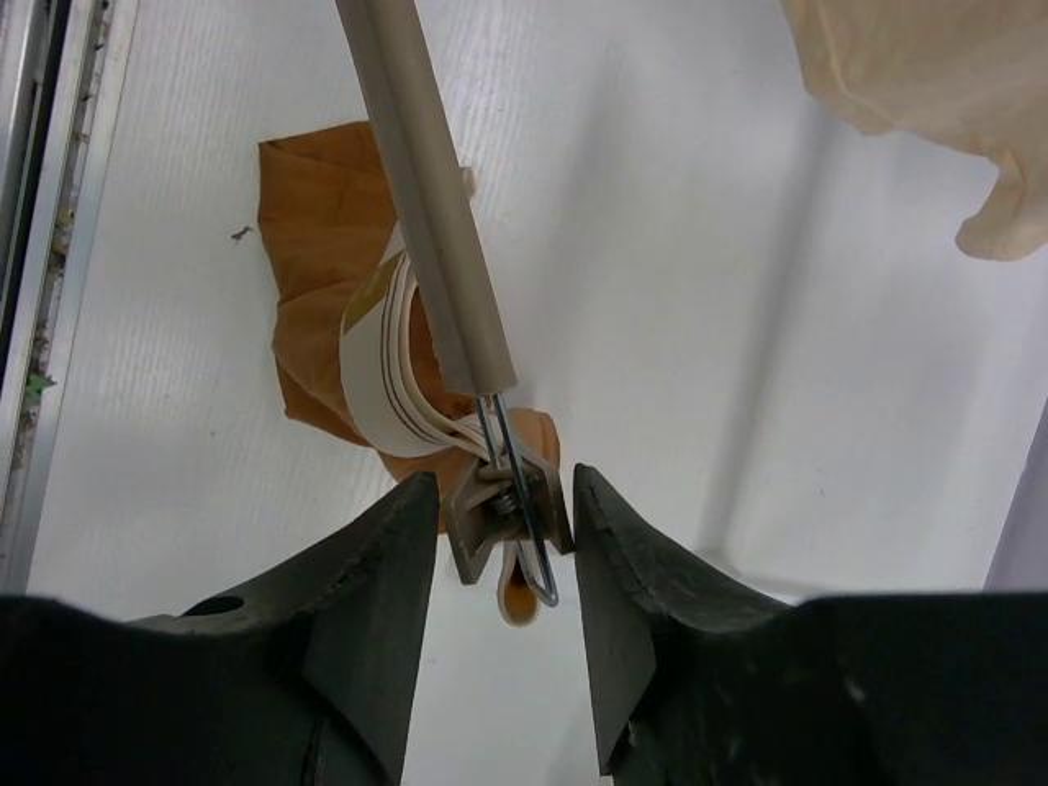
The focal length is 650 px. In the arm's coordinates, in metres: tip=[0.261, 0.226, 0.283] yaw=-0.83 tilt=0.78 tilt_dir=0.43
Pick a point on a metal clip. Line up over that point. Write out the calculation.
Metal clip: at (511, 513)
Spot straight below the gripper: (504, 481)
Error right in the image ≈ 0.002 m
Error up in the image ≈ -0.008 m
Image right, in the arm's axes = (cos(yaw), sin(yaw)) = (cos(-0.83), sin(-0.83)) = (0.675, -0.738)
Image up, in the arm's axes = (-sin(yaw), cos(yaw)) = (0.738, 0.675)
Move = error right × image right + error up × image up = 0.002 × (0.675, -0.738) + (-0.008) × (0.738, 0.675) = (-0.005, -0.007) m
Target = tip + move = (0.261, 0.226) + (-0.005, -0.007) = (0.256, 0.219) m
Distance to move = √((-0.005)² + (-0.007)²) = 0.009 m
Already lined up (within 0.02 m)? 0.009 < 0.02, so yes
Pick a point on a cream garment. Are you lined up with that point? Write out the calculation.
Cream garment: at (917, 99)
Spot straight below the gripper: (504, 481)
Error right in the image ≈ 0.206 m
Error up in the image ≈ 0.126 m
Image right, in the arm's axes = (cos(yaw), sin(yaw)) = (cos(-0.83), sin(-0.83)) = (0.675, -0.738)
Image up, in the arm's axes = (-sin(yaw), cos(yaw)) = (0.738, 0.675)
Move = error right × image right + error up × image up = 0.206 × (0.675, -0.738) + 0.126 × (0.738, 0.675) = (0.232, -0.067) m
Target = tip + move = (0.261, 0.226) + (0.232, -0.067) = (0.493, 0.159) m
Distance to move = √(0.232² + (-0.067)²) = 0.241 m
Lined up (within 0.02 m)? 0.241 ≥ 0.02, so no
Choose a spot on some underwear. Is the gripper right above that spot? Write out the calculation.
Underwear: at (320, 230)
Spot straight below the gripper: (504, 481)
Error right in the image ≈ -0.041 m
Error up in the image ≈ 0.085 m
Image right, in the arm's axes = (cos(yaw), sin(yaw)) = (cos(-0.83), sin(-0.83)) = (0.675, -0.738)
Image up, in the arm's axes = (-sin(yaw), cos(yaw)) = (0.738, 0.675)
Move = error right × image right + error up × image up = -0.041 × (0.675, -0.738) + 0.085 × (0.738, 0.675) = (0.035, 0.088) m
Target = tip + move = (0.261, 0.226) + (0.035, 0.088) = (0.296, 0.314) m
Distance to move = √(0.035² + 0.088²) = 0.095 m
Lined up (within 0.02 m)? 0.095 ≥ 0.02, so no
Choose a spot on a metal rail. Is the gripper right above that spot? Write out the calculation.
Metal rail: at (49, 246)
Spot straight below the gripper: (504, 481)
Error right in the image ≈ -0.181 m
Error up in the image ≈ 0.076 m
Image right, in the arm's axes = (cos(yaw), sin(yaw)) = (cos(-0.83), sin(-0.83)) = (0.675, -0.738)
Image up, in the arm's axes = (-sin(yaw), cos(yaw)) = (0.738, 0.675)
Move = error right × image right + error up × image up = -0.181 × (0.675, -0.738) + 0.076 × (0.738, 0.675) = (-0.066, 0.185) m
Target = tip + move = (0.261, 0.226) + (-0.066, 0.185) = (0.195, 0.411) m
Distance to move = √((-0.066)² + 0.185²) = 0.196 m
Lined up (within 0.02 m)? 0.196 ≥ 0.02, so no
